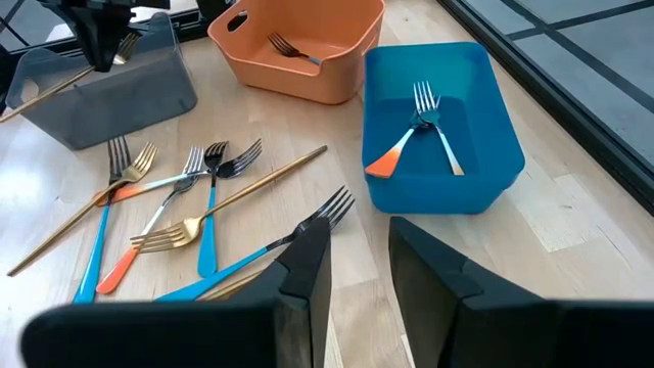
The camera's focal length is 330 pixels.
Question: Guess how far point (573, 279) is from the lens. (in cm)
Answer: About 26.2 cm

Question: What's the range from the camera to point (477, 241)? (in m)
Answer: About 0.291 m

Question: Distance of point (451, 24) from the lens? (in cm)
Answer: About 50.2 cm

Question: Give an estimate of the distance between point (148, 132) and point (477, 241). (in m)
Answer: About 0.410 m

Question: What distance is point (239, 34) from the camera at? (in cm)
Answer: About 46.6 cm

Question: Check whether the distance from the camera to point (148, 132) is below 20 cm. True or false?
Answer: False

